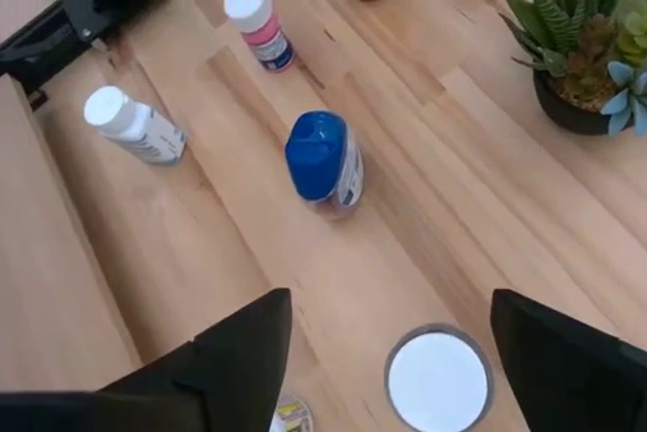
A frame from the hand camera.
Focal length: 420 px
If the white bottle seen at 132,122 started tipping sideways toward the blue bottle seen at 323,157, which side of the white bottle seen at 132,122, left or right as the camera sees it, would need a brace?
Right.
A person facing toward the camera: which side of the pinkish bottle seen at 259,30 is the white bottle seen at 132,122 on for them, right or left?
Right.
